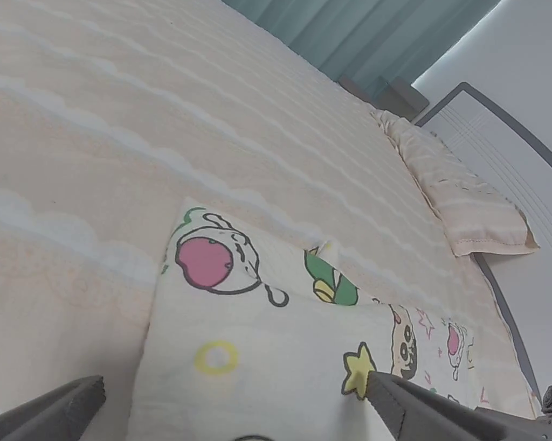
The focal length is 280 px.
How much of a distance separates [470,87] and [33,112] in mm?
1603

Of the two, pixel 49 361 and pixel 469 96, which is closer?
pixel 49 361

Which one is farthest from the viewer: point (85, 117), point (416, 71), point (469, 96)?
point (416, 71)

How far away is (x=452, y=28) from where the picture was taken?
1.283m

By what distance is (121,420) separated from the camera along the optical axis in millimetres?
70

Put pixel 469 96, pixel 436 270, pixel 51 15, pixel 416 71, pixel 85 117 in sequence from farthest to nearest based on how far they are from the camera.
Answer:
pixel 416 71, pixel 469 96, pixel 436 270, pixel 51 15, pixel 85 117

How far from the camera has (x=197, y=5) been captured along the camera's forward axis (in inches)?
22.56

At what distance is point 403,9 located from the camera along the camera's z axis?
1.226 m

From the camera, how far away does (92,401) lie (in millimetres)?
62

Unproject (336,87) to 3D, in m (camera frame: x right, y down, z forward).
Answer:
(0.251, -0.532, 1.075)

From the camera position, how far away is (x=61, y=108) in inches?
5.01

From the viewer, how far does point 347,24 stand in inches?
49.63

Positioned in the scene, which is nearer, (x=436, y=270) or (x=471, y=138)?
(x=436, y=270)

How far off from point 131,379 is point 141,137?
13.6 cm

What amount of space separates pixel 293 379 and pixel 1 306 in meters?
0.100

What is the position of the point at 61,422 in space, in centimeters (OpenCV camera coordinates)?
(-5.3, 5.2, 4.7)

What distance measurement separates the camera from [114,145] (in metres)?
0.139

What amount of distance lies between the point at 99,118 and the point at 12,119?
5.2cm

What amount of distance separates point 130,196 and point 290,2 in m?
1.457

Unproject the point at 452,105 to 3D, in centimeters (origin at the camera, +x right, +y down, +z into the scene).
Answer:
(85.4, -55.4, 120.8)

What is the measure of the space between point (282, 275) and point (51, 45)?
9.39 inches

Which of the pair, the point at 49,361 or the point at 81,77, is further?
the point at 81,77

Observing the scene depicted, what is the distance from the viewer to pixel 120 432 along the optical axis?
0.219 ft
